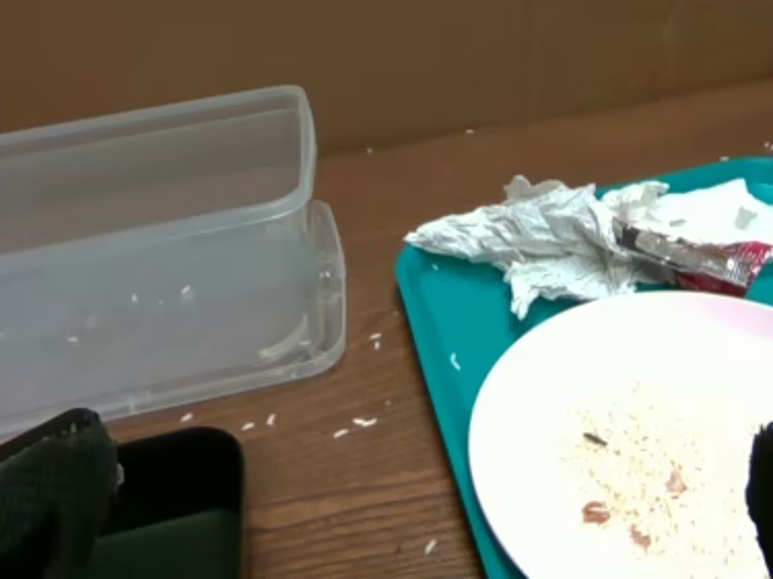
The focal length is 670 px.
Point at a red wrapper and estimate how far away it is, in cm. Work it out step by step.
Pixel: (716, 268)
Opposite edges: (634, 254), (759, 270)
Apparent size = sqrt((759 - 634)^2 + (270 - 254)^2) = 126 px
Actual size: about 6.4 cm
Depth = focal length * actual size / apparent size = 670 * 6.4 / 126 = 34.0 cm
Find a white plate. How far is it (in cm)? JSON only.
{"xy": [662, 334], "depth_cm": 33.0}
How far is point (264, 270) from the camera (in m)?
0.331
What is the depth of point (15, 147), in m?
0.436
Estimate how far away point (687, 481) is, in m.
0.266
